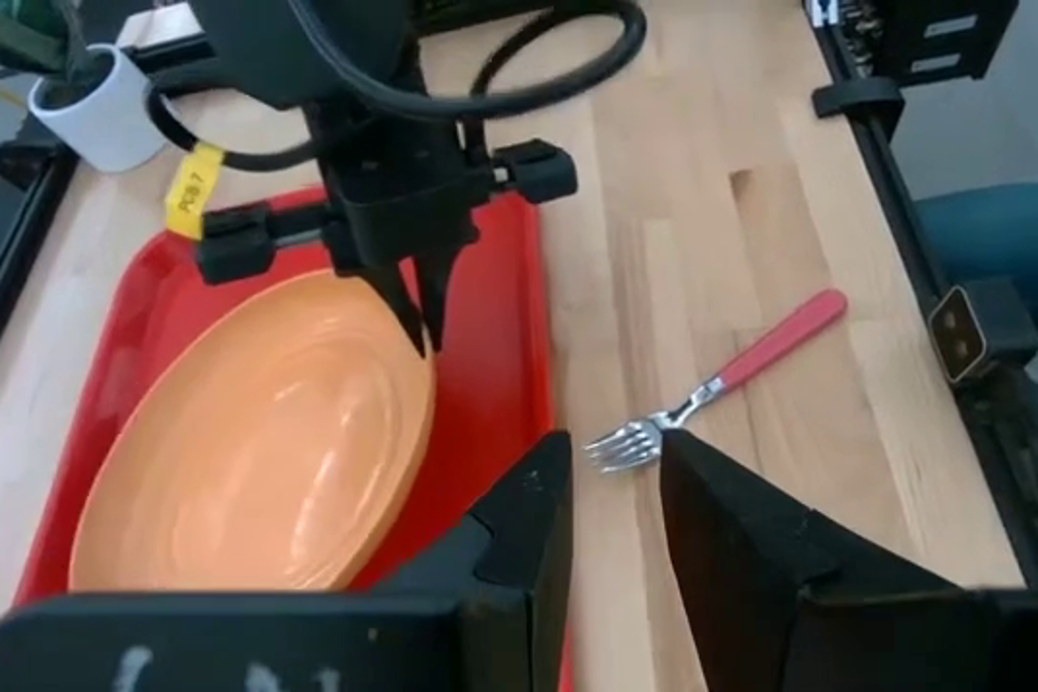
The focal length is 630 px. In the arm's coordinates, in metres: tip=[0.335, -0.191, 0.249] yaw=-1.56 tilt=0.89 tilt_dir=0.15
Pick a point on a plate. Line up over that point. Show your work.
Plate: at (264, 464)
Spot straight below the gripper: (662, 638)
Error right in the picture ≈ -0.250 m
Error up in the picture ≈ 0.107 m
Picture right, in the arm's axes = (cos(yaw), sin(yaw)) = (cos(-1.56), sin(-1.56)) = (0.011, -1.000)
Picture up, in the arm's axes = (-sin(yaw), cos(yaw)) = (1.000, 0.011)
Move = error right * picture right + error up * picture up = -0.250 * (0.011, -1.000) + 0.107 * (1.000, 0.011) = (0.104, 0.251) m
Goal = tip + move = (0.335, -0.191) + (0.104, 0.251) = (0.439, 0.060) m
Distance to move = sqrt(0.104^2 + 0.251^2) = 0.272 m
Already lined up (within 0.02 m)? 0.272 >= 0.02, so no
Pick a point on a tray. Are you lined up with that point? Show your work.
Tray: at (496, 408)
Spot straight below the gripper: (662, 638)
Error right in the picture ≈ -0.096 m
Error up in the picture ≈ 0.139 m
Picture right, in the arm's axes = (cos(yaw), sin(yaw)) = (cos(-1.56), sin(-1.56)) = (0.011, -1.000)
Picture up, in the arm's axes = (-sin(yaw), cos(yaw)) = (1.000, 0.011)
Move = error right * picture right + error up * picture up = -0.096 * (0.011, -1.000) + 0.139 * (1.000, 0.011) = (0.138, 0.098) m
Goal = tip + move = (0.335, -0.191) + (0.138, 0.098) = (0.473, -0.093) m
Distance to move = sqrt(0.138^2 + 0.098^2) = 0.169 m
Lined up (within 0.02 m)? 0.169 >= 0.02, so no
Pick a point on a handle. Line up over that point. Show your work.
Handle: at (814, 316)
Spot straight below the gripper: (662, 638)
Error right in the picture ≈ 0.107 m
Error up in the picture ≈ 0.177 m
Picture right, in the arm's axes = (cos(yaw), sin(yaw)) = (cos(-1.56), sin(-1.56)) = (0.011, -1.000)
Picture up, in the arm's axes = (-sin(yaw), cos(yaw)) = (1.000, 0.011)
Move = error right * picture right + error up * picture up = 0.107 * (0.011, -1.000) + 0.177 * (1.000, 0.011) = (0.178, -0.105) m
Goal = tip + move = (0.335, -0.191) + (0.178, -0.105) = (0.513, -0.296) m
Distance to move = sqrt(0.178^2 + (-0.105)^2) = 0.207 m
Already lined up (within 0.02 m)? 0.207 >= 0.02, so no
